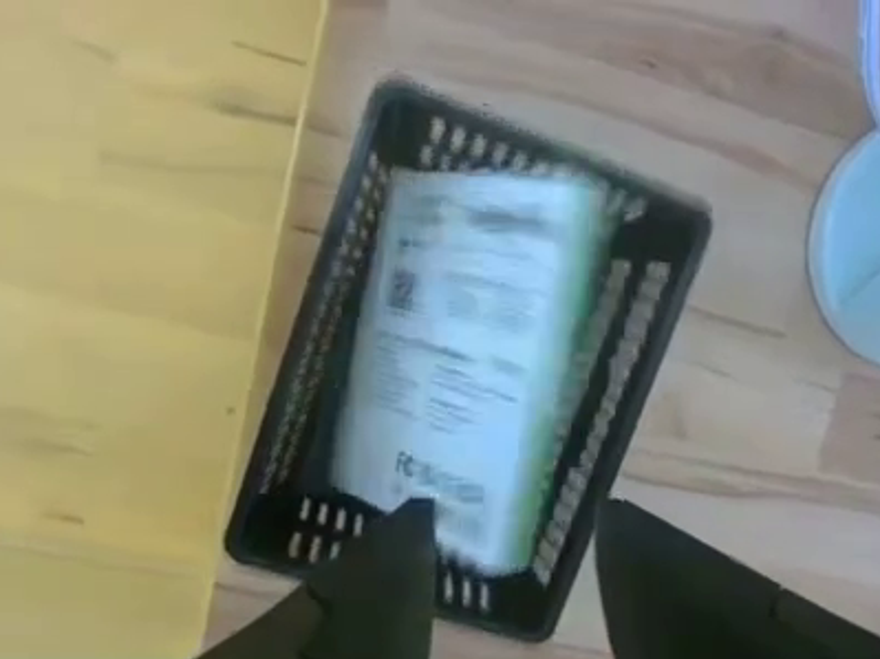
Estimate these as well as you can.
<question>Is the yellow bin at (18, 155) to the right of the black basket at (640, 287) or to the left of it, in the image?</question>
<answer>left</answer>
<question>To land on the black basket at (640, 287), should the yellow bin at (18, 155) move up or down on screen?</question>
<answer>down</answer>
